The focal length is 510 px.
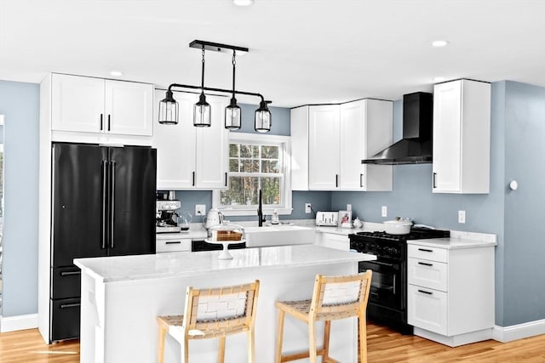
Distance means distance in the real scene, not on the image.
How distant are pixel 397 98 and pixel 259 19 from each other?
307cm

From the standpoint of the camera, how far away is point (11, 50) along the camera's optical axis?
382 centimetres

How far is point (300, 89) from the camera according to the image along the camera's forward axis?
17.2ft

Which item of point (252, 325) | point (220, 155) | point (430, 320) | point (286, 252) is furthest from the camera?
point (220, 155)

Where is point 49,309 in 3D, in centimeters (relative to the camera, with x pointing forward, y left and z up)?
(452, 197, -114)

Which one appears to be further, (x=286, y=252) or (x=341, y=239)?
(x=341, y=239)

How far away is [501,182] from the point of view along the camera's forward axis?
4766 millimetres

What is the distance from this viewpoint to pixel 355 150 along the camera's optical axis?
588cm

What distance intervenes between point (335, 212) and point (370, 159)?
46.9 inches

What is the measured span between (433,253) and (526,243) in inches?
39.2

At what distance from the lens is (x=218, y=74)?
4547mm

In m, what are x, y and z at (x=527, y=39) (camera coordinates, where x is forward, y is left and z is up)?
(3.42, -1.71, 0.95)

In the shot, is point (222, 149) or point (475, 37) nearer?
point (475, 37)

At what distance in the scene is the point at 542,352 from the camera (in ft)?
14.6

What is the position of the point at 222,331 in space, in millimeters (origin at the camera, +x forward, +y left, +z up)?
(2871, 280, -847)

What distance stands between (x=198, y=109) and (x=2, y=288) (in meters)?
3.03

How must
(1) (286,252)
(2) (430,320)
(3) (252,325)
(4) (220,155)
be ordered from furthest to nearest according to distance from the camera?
(4) (220,155) > (2) (430,320) > (1) (286,252) > (3) (252,325)

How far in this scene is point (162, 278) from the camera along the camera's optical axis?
9.61 feet

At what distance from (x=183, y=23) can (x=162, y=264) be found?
4.97ft

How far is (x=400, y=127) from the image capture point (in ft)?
19.3

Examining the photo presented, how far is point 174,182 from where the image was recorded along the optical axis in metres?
5.30

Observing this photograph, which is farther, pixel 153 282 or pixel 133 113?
pixel 133 113

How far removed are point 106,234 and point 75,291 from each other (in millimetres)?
573
